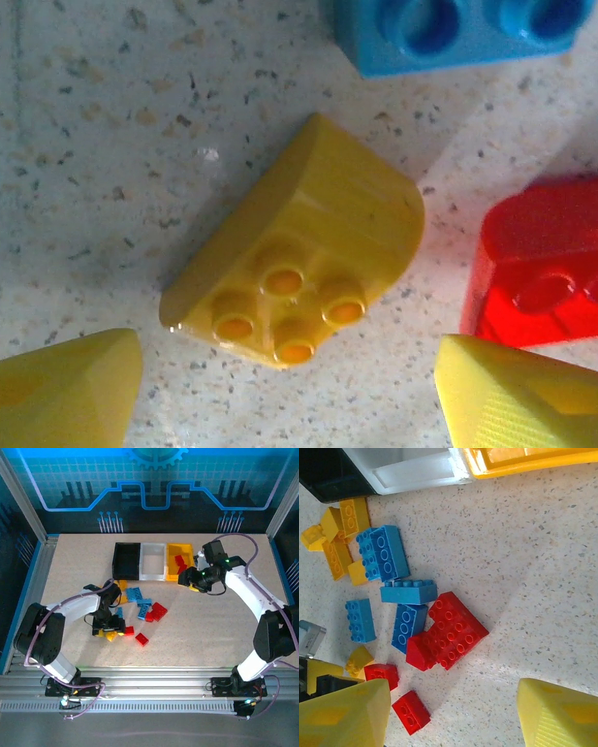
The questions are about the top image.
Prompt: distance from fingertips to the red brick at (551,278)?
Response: Roughly 5.9 cm.

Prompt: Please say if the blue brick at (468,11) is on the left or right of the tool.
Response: Right.

